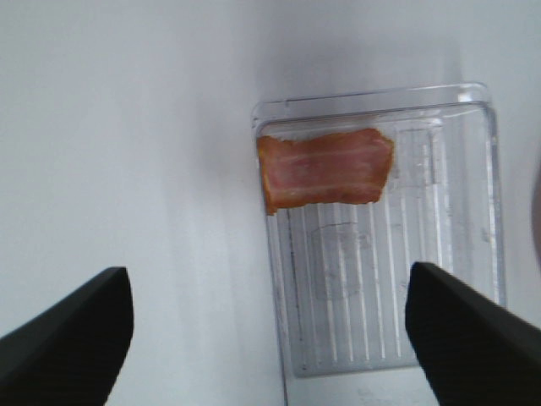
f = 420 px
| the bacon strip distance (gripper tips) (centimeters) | 16.5 |
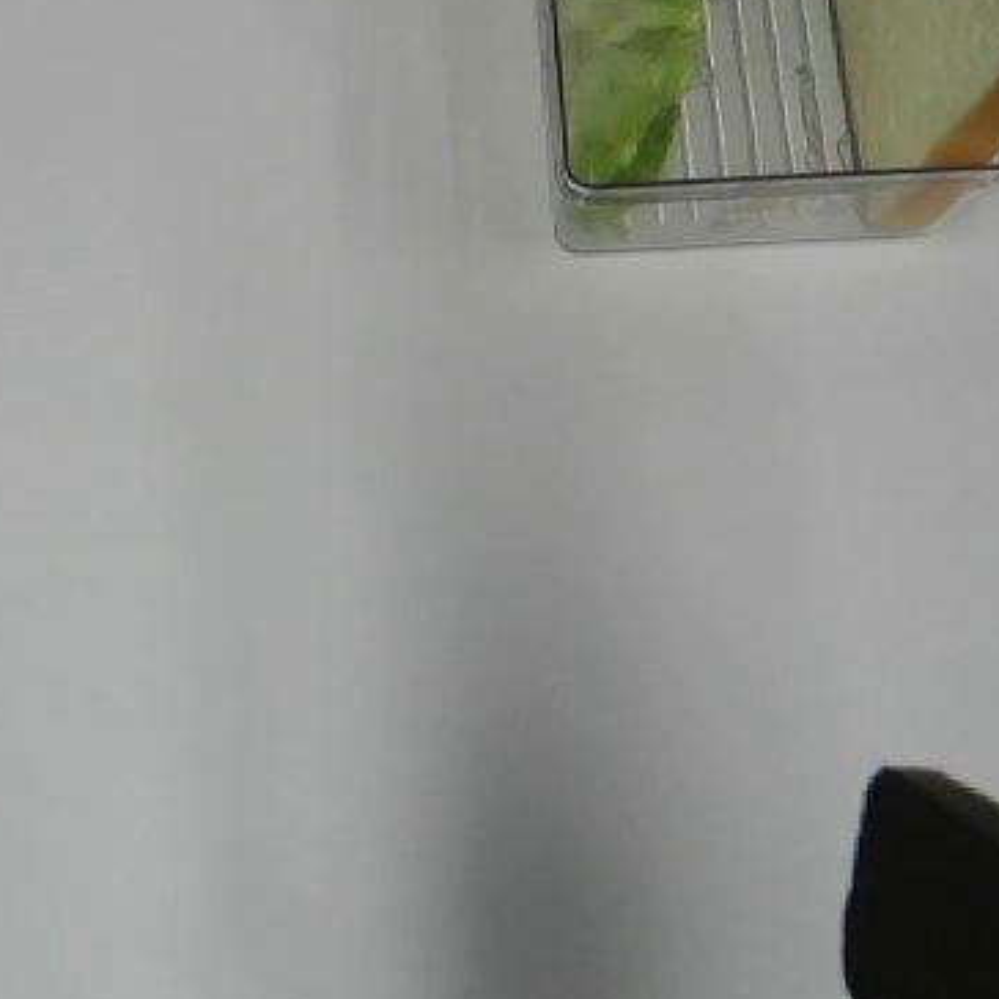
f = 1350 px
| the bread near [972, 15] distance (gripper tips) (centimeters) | 35.5 |
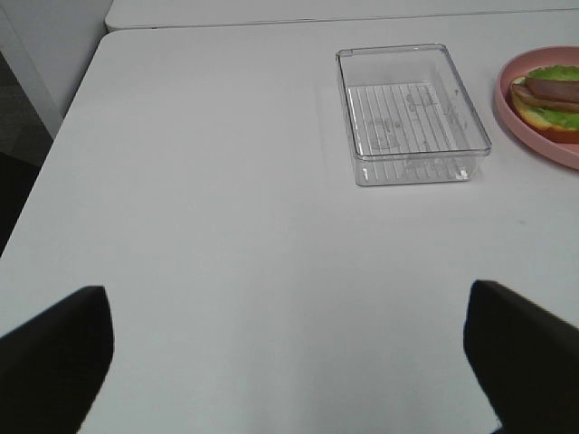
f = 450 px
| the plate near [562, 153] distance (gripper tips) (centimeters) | 44.7 |
